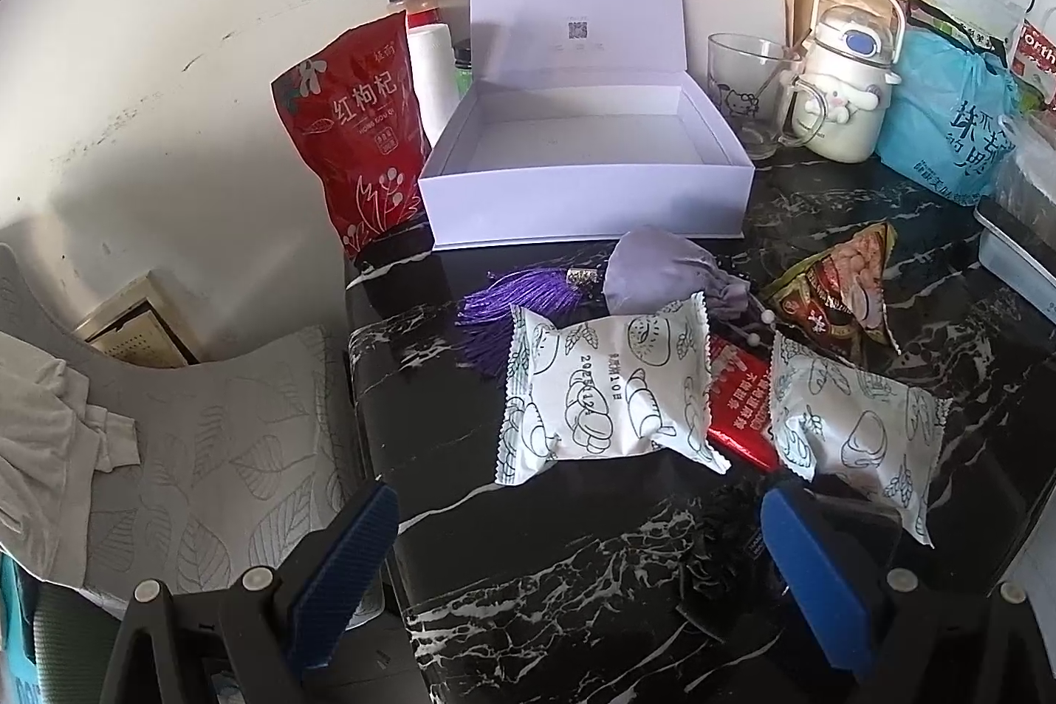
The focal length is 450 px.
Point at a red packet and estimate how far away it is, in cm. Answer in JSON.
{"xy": [738, 405], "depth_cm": 21.3}
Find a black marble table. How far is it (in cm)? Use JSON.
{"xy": [588, 609], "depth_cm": 16.7}
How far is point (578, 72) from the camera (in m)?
0.410
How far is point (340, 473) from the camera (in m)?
0.521
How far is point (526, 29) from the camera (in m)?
0.386
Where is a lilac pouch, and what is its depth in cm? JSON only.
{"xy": [658, 272], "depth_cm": 22.2}
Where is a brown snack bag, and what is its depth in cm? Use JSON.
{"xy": [837, 295], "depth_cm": 21.2}
